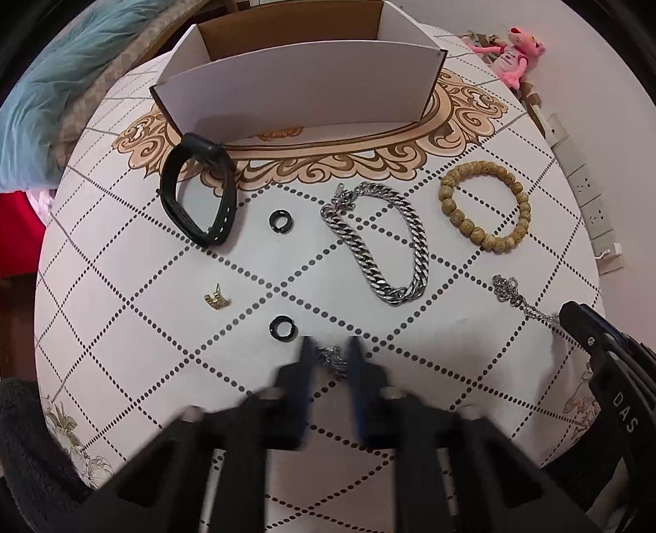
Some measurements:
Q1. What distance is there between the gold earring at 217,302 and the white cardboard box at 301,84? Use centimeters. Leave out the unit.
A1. 14

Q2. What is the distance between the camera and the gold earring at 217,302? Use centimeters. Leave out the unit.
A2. 13

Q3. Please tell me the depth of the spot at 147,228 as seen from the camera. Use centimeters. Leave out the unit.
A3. 15

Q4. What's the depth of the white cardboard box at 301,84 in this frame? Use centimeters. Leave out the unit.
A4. 13

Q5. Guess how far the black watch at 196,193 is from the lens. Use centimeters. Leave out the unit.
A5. 16

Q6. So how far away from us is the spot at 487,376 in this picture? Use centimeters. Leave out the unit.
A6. 12

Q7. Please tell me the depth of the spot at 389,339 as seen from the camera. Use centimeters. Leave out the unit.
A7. 13

